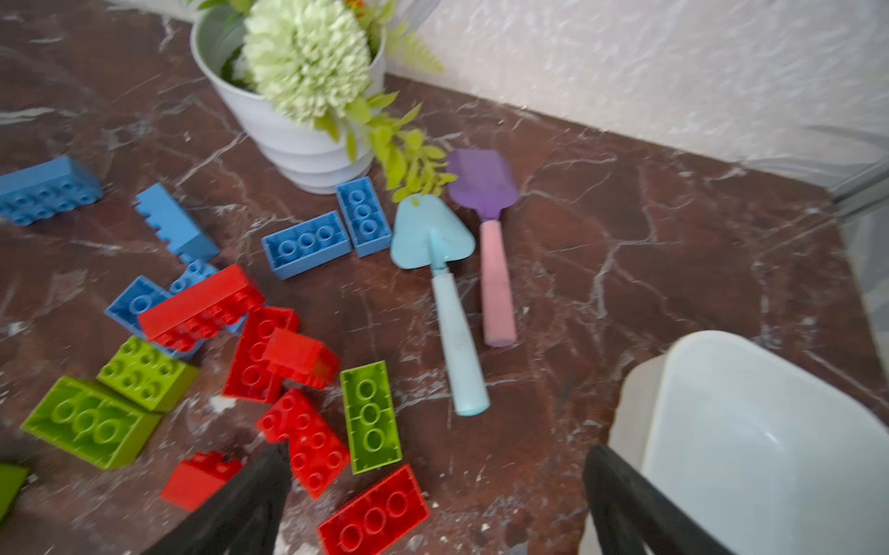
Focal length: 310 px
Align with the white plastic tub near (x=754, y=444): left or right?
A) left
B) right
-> B
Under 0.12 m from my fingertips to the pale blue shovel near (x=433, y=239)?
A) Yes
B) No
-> B
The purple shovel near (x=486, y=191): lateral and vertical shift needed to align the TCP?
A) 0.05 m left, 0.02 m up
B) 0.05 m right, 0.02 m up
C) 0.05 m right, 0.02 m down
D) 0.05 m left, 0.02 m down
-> B
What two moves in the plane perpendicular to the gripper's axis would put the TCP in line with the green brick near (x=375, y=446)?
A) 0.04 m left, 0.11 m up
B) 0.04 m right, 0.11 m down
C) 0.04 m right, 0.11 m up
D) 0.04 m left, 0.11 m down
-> D
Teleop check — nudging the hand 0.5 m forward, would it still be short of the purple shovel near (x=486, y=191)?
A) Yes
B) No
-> B
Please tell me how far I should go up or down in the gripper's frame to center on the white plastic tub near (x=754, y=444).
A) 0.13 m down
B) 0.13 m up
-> A
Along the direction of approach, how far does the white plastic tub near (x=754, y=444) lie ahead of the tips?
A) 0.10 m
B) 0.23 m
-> A
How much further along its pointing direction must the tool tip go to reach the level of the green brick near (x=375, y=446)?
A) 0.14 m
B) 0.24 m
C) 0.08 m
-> C
